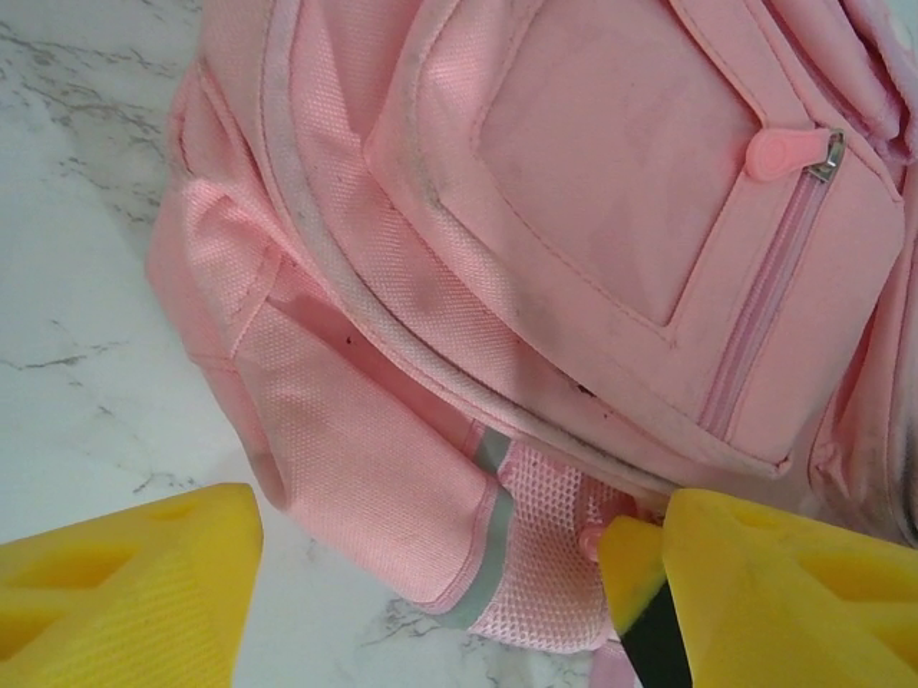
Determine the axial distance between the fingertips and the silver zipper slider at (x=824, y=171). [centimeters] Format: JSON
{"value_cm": 10.1}

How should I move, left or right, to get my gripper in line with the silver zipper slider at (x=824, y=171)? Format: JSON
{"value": "right"}

